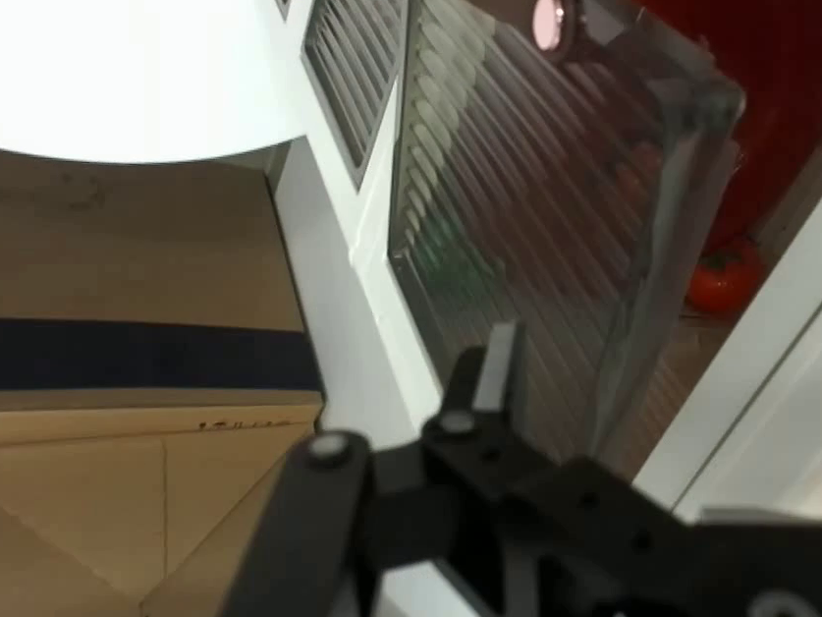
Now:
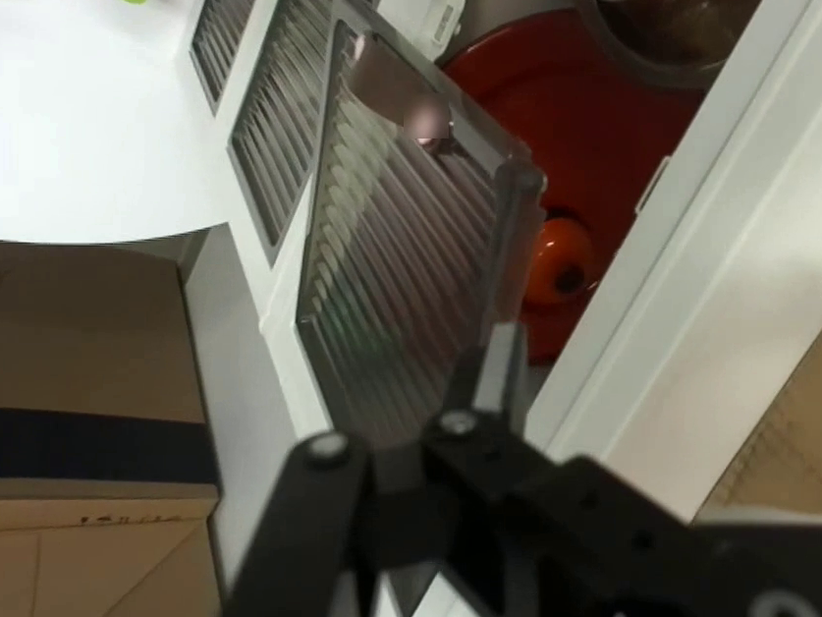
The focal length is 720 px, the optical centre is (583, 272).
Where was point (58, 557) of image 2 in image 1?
[183, 459]
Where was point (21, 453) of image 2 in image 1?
[138, 364]
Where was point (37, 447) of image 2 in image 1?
[153, 358]
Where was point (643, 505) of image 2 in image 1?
on the gripper
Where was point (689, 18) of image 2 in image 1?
out of view
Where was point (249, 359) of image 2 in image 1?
[340, 269]
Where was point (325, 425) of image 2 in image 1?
[430, 373]
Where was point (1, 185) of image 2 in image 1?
[85, 104]
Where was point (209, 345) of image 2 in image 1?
[301, 255]
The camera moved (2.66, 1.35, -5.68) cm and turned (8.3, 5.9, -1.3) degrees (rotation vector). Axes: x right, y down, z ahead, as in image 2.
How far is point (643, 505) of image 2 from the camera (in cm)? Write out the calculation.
In image 1: it moves with the camera, so can't triangulate
Depth ≈ 9.1 cm
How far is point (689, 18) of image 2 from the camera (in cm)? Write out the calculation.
In image 1: out of view, so can't triangulate
Depth ≈ 44.8 cm
